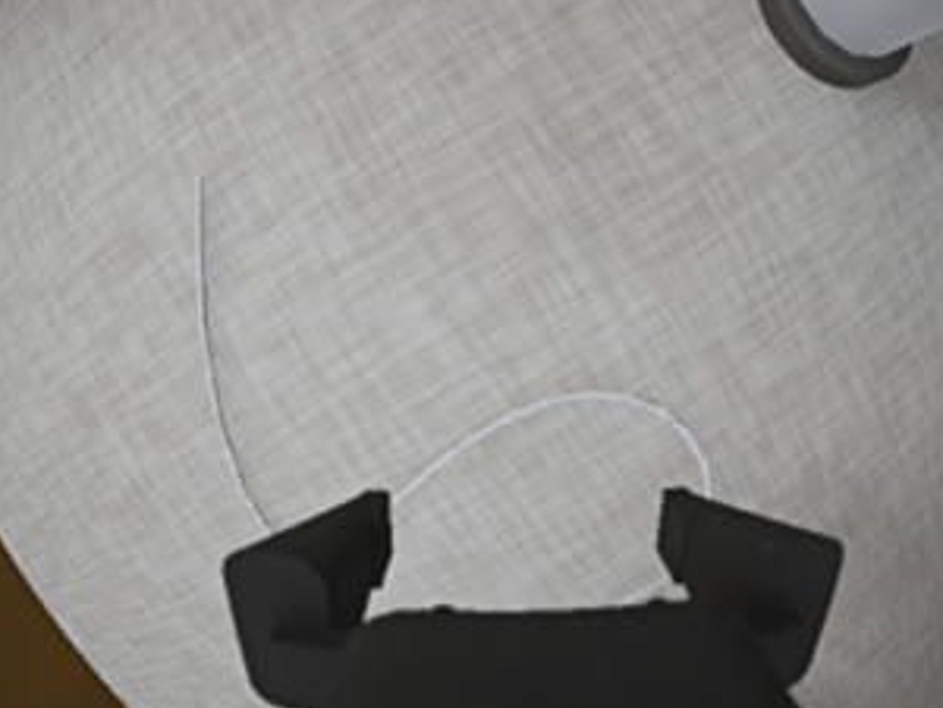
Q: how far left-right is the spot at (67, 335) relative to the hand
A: The lateral shift required before the jaws line up with the spot at (67, 335) is 21.9 centimeters left.
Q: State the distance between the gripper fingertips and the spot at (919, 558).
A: The separation between the fingertips and the spot at (919, 558) measures 29.0 centimeters.
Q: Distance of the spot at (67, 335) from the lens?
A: Relative to the camera, the spot at (67, 335) sits at a depth of 21.8 centimeters.
